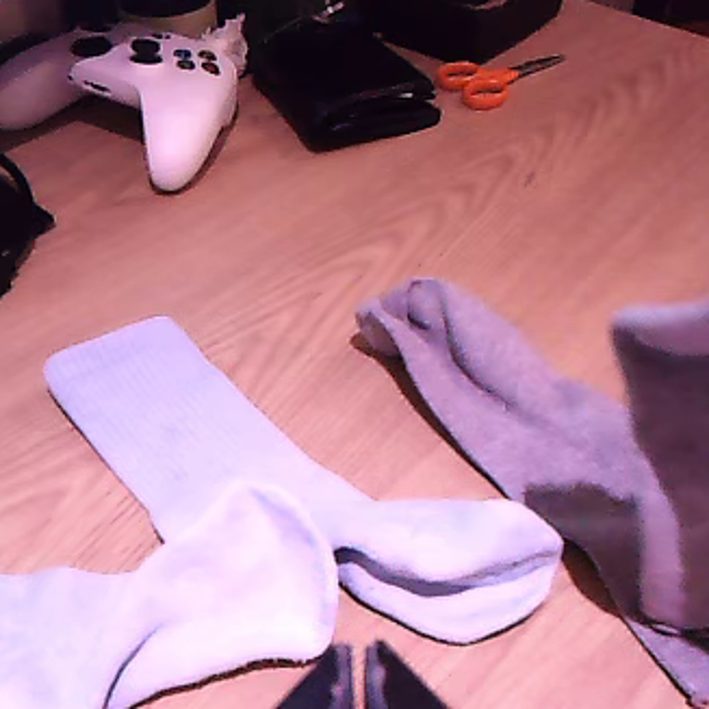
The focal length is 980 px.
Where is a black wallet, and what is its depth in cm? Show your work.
Pixel: (332, 79)
Opposite edges: (266, 95), (410, 65)
Span in the image = sqrt((410 - 266)^2 + (95 - 65)^2) = 147 px
Physical span ≈ 9.3 cm
Distance from the camera = focal length * physical span / span in the image = 980 * 9.3 / 147 = 62.0 cm
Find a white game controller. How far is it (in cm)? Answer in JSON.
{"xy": [176, 79], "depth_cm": 56.6}
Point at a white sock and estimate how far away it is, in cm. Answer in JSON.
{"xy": [456, 569], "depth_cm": 34.5}
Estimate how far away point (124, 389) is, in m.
0.437
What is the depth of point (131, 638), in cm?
33.5
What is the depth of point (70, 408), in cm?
43.1
